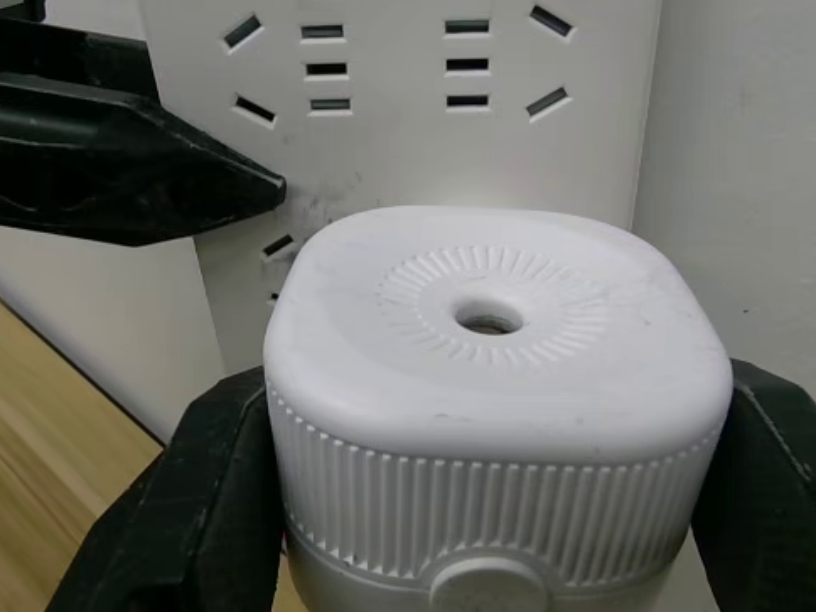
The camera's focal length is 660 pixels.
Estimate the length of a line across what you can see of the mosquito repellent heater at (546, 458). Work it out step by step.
Physical size ≈ 4.9 cm
Opposite edges: (277, 458), (710, 458)
Size in pixels = 710 - 277 = 433 px
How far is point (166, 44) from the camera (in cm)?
11.2
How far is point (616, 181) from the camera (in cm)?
12.3
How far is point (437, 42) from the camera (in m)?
0.112
